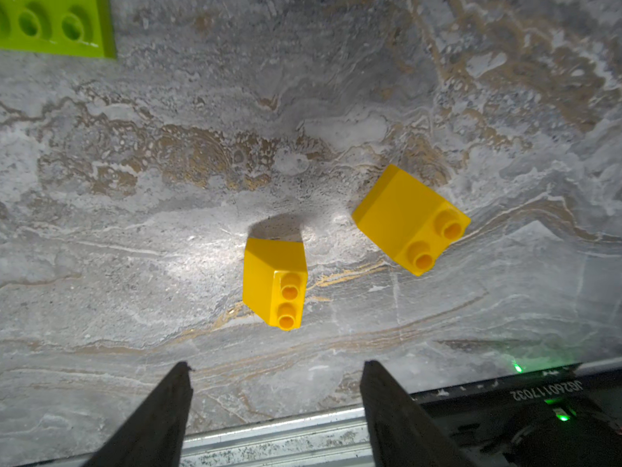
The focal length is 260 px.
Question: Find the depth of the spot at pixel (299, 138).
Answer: About 127 mm.

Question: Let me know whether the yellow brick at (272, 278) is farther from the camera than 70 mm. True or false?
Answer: true

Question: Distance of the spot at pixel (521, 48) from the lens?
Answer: Roughly 124 mm from the viewpoint.

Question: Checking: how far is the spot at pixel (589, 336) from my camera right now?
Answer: Maybe 197 mm.

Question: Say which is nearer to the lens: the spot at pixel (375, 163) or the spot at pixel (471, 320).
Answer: The spot at pixel (375, 163) is closer to the camera.

